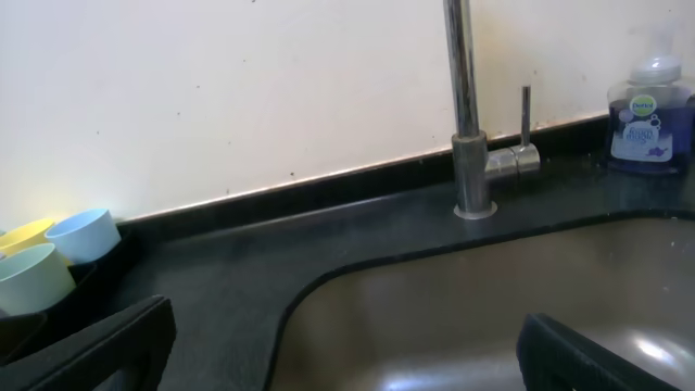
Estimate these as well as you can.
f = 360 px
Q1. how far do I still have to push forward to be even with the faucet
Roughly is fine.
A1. approx. 31 centimeters

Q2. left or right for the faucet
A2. right

